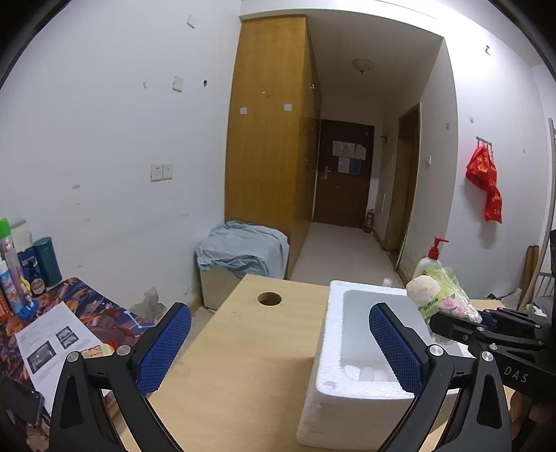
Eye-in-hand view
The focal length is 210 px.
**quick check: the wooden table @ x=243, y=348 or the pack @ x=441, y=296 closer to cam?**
Going with the pack.

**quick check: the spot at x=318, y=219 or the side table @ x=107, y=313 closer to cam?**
Going with the side table @ x=107, y=313.

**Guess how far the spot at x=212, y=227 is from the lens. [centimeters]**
161.9 centimeters.

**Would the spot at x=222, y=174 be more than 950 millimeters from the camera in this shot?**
Yes

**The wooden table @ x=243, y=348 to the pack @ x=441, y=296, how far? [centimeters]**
33.3 centimeters

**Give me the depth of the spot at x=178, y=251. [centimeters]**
Depth: 123.7 centimeters.

